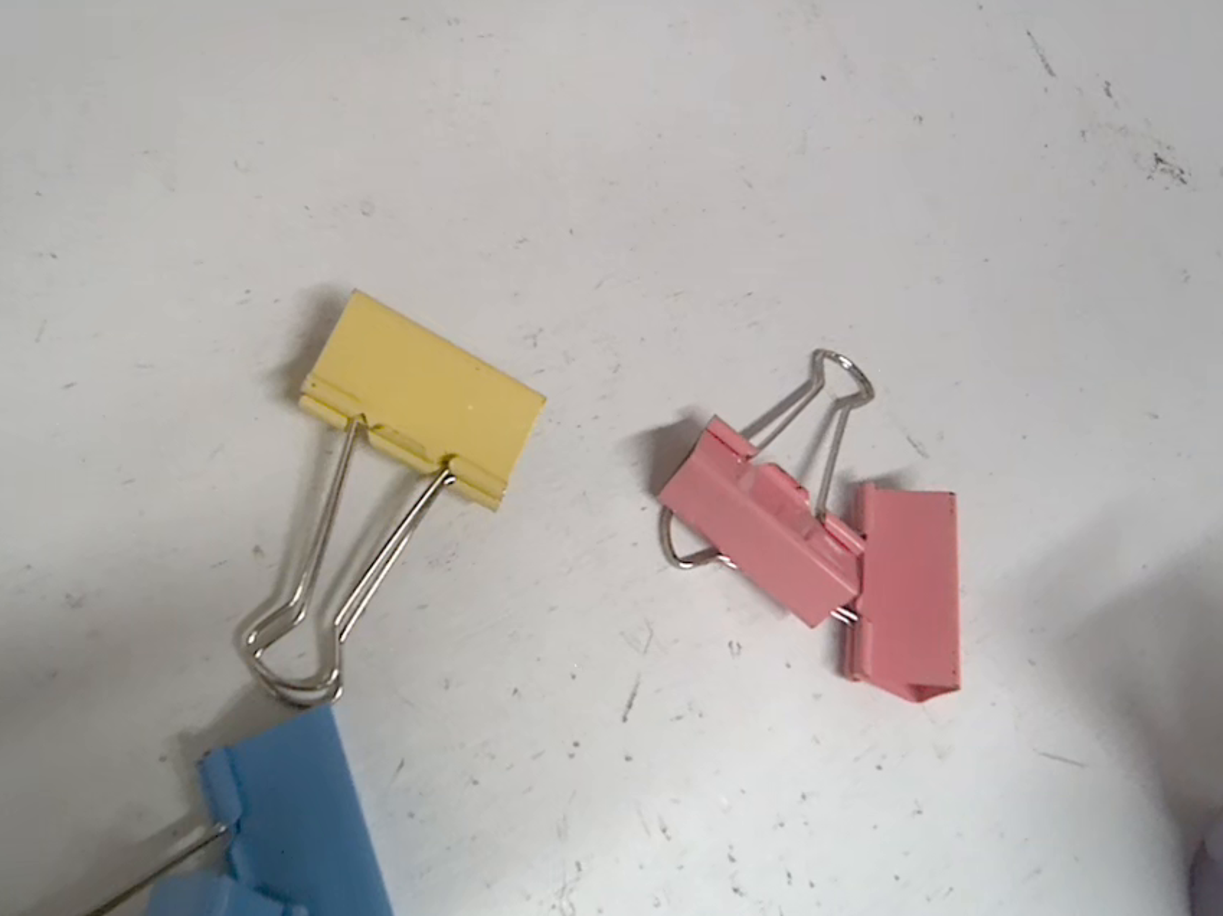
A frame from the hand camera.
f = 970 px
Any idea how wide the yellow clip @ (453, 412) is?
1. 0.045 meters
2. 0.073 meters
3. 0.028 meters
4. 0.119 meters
3.
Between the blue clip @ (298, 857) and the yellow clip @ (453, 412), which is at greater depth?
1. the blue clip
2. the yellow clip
2.
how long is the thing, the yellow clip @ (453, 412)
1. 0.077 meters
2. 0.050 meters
2.
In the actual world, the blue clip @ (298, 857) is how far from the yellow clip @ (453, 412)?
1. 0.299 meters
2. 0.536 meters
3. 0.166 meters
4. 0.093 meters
4.
